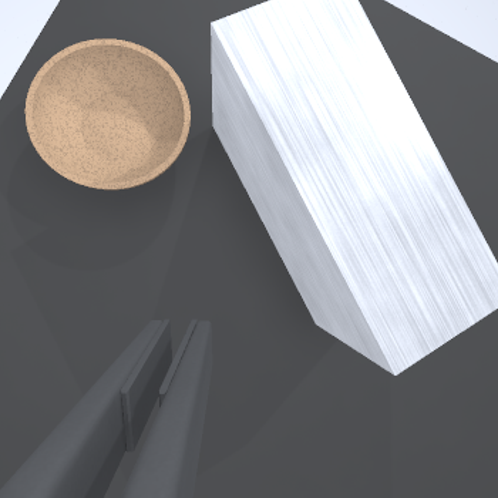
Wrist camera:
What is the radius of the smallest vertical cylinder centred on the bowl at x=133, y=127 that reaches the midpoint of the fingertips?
144 millimetres
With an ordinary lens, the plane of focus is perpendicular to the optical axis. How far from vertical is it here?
84°
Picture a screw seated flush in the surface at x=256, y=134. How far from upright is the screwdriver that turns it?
90°
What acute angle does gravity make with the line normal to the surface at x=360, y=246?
0°
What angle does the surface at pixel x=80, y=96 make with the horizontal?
34°
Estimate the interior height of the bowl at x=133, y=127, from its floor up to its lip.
26 millimetres
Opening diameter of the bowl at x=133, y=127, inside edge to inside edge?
100 millimetres
